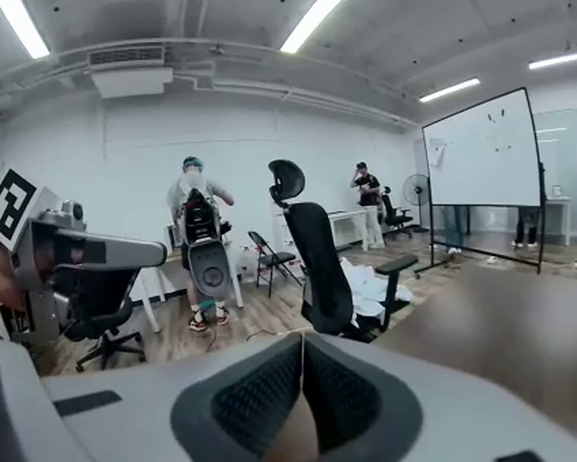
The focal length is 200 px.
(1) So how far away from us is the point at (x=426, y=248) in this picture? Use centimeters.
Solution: About 308.1 centimeters.
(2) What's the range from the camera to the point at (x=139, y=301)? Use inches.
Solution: About 95.4 inches.
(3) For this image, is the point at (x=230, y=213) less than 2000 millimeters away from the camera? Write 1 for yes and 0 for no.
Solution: 0
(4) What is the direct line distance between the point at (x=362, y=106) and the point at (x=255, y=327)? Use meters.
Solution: About 3.989 meters.
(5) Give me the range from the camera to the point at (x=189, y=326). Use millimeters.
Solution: About 1807 millimeters.
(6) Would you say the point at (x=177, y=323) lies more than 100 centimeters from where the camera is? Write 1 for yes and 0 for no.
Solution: 1
